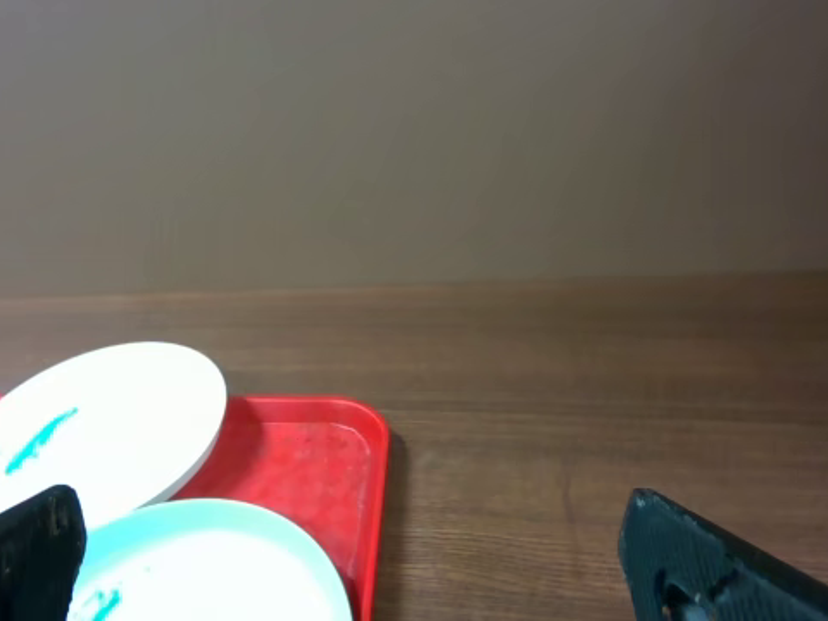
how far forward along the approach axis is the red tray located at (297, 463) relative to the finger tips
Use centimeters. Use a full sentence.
The along-axis distance from the fingertips to the red tray located at (297, 463) works out to 22.6 centimeters.
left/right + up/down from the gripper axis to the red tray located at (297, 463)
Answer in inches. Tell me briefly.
You'd move 1.5 inches to the left and 7.0 inches down.
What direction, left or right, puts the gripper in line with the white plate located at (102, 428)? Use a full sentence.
The side of the gripper that the white plate located at (102, 428) is on is the left.
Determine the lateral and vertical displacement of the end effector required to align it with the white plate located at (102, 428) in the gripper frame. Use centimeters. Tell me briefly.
It's 18.7 centimeters to the left and 18.2 centimeters down.
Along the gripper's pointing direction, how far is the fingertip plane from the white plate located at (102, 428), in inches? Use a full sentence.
The forward distance from the fingertips along the tool axis to the white plate located at (102, 428) is 10.5 inches.
